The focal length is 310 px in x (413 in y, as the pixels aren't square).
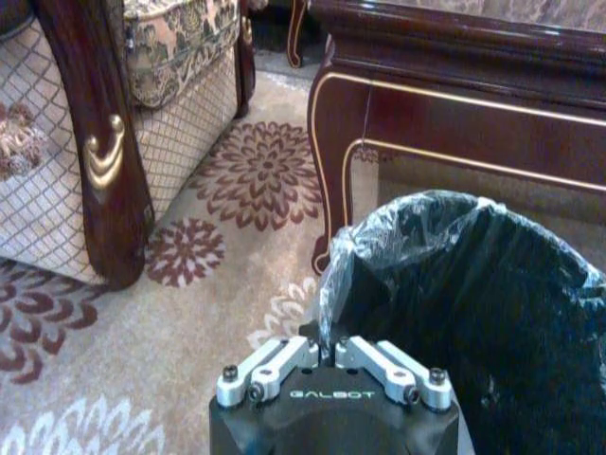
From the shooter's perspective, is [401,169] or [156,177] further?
[401,169]

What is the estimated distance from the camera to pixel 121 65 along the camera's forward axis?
0.615 meters

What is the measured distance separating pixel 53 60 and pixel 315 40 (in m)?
1.556

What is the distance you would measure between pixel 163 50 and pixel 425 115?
23.05 inches

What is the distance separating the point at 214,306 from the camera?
754 millimetres

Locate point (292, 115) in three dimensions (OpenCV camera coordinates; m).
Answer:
(-0.078, -0.398, 1.418)

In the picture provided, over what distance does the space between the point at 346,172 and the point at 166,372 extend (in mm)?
504

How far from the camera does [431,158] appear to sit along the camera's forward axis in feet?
2.057

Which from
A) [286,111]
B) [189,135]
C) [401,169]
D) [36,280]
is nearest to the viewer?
[36,280]

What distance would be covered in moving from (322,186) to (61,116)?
513mm

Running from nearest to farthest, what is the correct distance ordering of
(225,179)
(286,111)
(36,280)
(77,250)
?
(77,250)
(36,280)
(225,179)
(286,111)

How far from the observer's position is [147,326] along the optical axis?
70.5cm

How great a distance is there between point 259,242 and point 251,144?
443mm

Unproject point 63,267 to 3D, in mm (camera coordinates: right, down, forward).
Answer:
(-535, 63, 658)

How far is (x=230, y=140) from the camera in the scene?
1.236 meters

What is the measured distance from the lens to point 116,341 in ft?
2.215

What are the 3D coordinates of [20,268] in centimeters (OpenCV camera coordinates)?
(-73.7, 7.5, 76.9)

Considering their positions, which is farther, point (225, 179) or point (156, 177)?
point (225, 179)

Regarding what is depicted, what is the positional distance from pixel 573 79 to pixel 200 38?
81.7cm

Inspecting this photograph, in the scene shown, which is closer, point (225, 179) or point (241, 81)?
point (225, 179)

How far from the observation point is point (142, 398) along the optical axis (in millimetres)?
606

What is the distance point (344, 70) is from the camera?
0.588 m

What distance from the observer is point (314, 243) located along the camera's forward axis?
3.005ft
